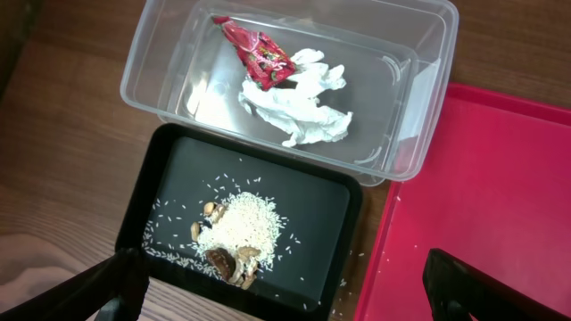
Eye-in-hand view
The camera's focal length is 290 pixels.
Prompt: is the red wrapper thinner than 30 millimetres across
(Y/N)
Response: N.

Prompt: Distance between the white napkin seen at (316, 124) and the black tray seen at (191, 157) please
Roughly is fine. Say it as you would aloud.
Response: One hundred seventy-five millimetres.

